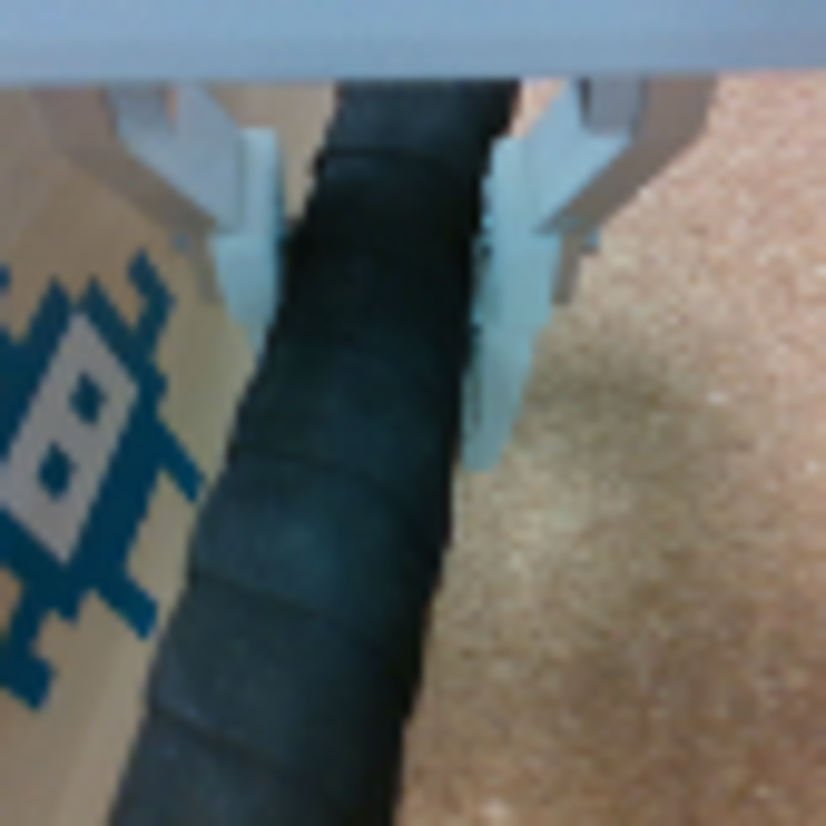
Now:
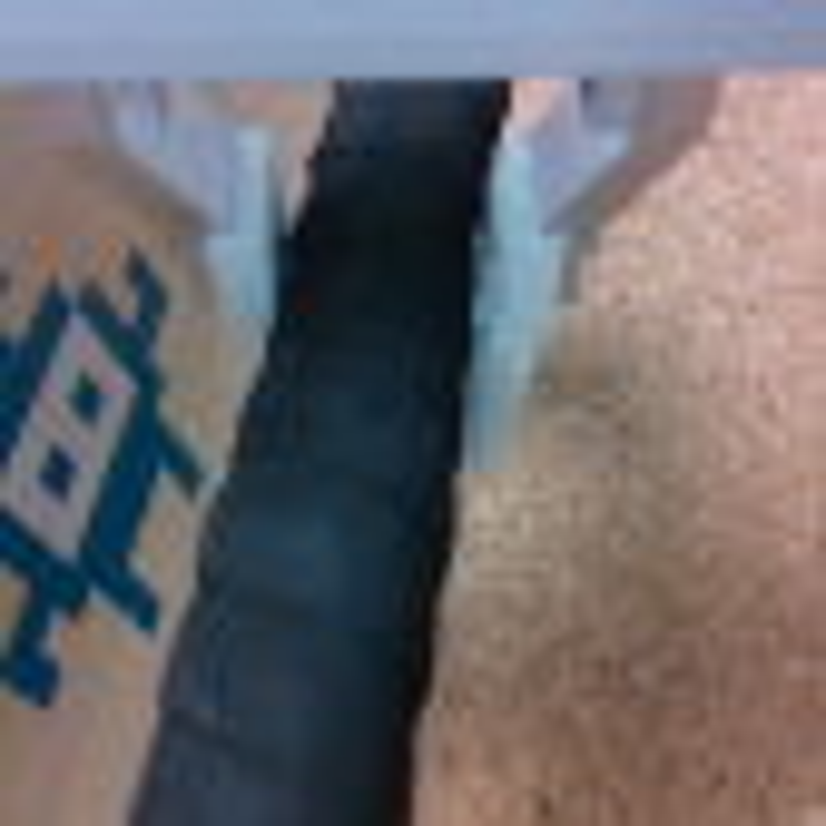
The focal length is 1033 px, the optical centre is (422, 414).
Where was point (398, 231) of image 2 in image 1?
moved
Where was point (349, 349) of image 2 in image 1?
moved
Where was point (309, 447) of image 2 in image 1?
moved
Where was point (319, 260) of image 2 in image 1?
moved
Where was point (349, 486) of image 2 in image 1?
moved
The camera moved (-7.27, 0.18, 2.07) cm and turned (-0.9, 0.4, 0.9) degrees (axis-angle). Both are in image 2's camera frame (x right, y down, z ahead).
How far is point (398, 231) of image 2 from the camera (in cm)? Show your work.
In image 1: it moved, so can't triangulate
Depth ≈ 16.1 cm
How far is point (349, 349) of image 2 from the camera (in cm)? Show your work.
In image 1: it moved, so can't triangulate
Depth ≈ 15.1 cm
